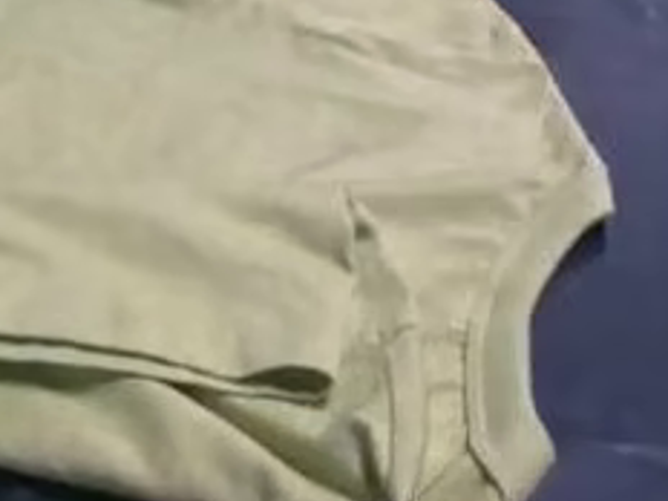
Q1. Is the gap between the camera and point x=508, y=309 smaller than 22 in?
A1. yes

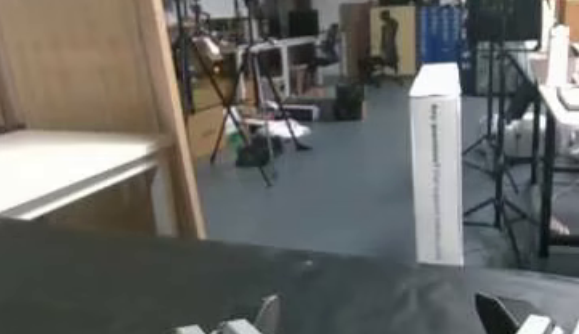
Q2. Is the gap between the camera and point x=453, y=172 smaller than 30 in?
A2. no

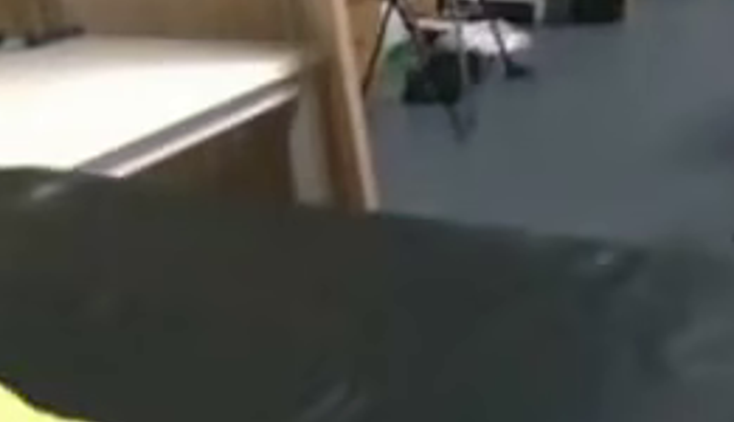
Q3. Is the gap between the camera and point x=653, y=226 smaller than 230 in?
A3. yes

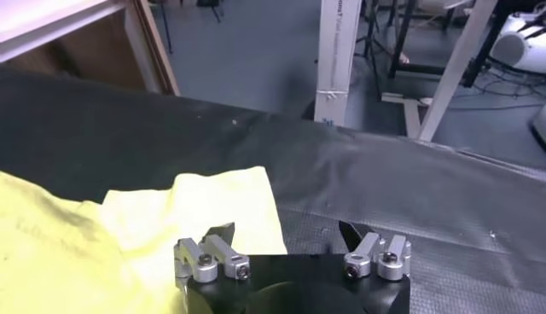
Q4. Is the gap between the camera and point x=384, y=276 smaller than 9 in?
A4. yes

